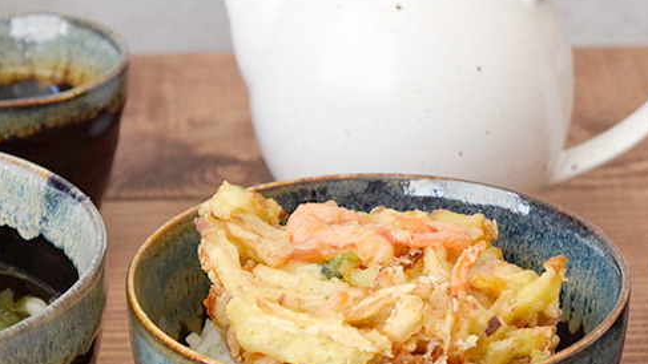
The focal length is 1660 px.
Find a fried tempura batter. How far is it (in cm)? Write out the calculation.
Pixel: (369, 291)
Opposite edges: (204, 267), (558, 320)
Span in pixels = √((558 - 204)² + (320 - 267)²) = 358 px
Real span ≈ 10.0 cm
Depth = focal length · real span / span in pixels = 1660 · 10.0 / 358 = 46.4 cm
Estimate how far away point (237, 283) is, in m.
0.46
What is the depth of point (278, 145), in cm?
63.4
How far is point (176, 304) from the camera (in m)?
0.50
